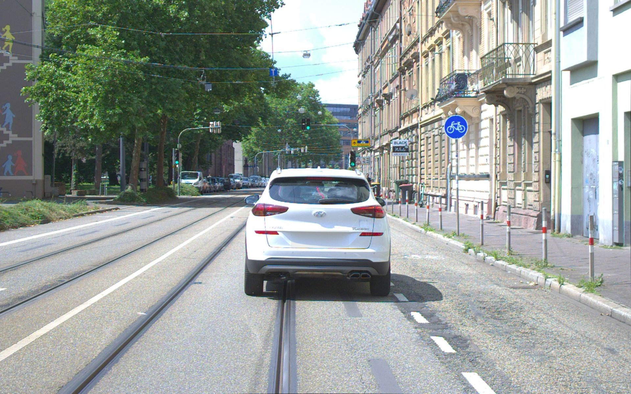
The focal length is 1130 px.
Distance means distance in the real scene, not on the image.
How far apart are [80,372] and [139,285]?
6.76 metres

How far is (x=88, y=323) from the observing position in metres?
11.4

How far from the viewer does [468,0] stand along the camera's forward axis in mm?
39067

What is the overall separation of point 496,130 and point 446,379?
30.2 m

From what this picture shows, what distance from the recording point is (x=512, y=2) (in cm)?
3562

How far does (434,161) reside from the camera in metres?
56.1

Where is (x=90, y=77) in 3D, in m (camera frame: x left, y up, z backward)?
(10.85, 5.57, -54.88)

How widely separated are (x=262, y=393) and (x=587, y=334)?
4.73 meters

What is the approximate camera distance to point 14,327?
1103cm

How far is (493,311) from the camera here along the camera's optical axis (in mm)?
13254

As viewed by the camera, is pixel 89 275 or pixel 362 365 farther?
pixel 89 275

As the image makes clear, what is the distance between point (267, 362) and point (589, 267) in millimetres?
10039

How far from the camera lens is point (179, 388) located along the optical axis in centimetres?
805

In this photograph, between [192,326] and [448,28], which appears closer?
[192,326]

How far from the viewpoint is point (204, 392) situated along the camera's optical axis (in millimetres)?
7906

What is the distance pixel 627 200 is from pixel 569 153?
477 cm

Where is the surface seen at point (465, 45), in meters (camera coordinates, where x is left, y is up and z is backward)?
(-6.11, 5.92, -45.33)

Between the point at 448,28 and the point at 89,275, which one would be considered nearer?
the point at 89,275

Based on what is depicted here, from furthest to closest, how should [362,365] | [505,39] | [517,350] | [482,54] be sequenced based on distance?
[482,54], [505,39], [517,350], [362,365]

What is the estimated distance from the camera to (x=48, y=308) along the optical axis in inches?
500

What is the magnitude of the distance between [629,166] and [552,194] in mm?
7290

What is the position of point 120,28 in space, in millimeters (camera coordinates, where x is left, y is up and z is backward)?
(9241, 7840, -53903)

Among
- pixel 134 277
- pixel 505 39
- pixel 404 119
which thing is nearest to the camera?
pixel 134 277
